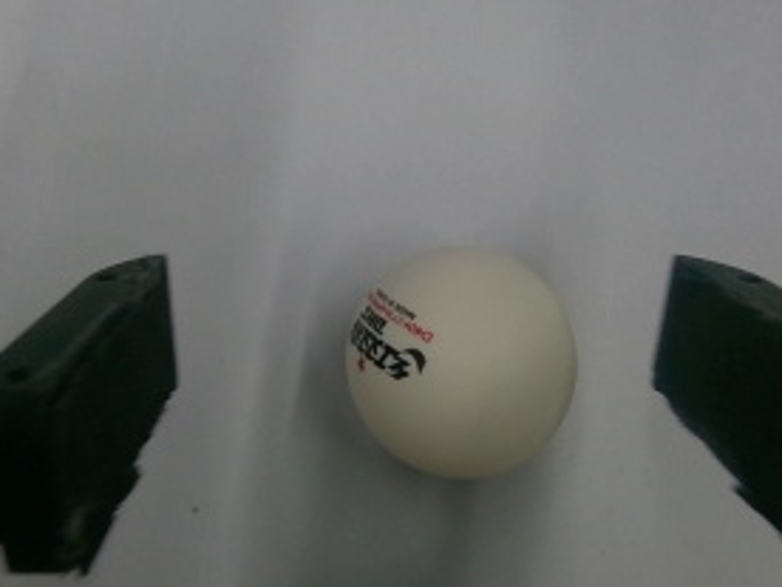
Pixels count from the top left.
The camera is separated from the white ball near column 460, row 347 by 4 inches.
